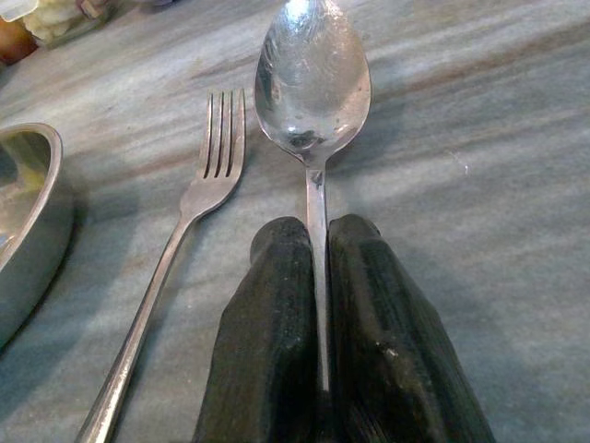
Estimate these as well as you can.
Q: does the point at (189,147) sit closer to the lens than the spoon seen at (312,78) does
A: No.
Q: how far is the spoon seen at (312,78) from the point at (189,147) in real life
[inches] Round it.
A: About 2 inches, straight-line.
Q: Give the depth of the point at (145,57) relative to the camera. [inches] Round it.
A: About 9 inches from the camera.
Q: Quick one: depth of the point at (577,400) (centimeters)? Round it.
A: About 6 centimeters.
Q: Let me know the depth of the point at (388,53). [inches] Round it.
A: About 6 inches.
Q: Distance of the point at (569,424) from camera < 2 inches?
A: No.
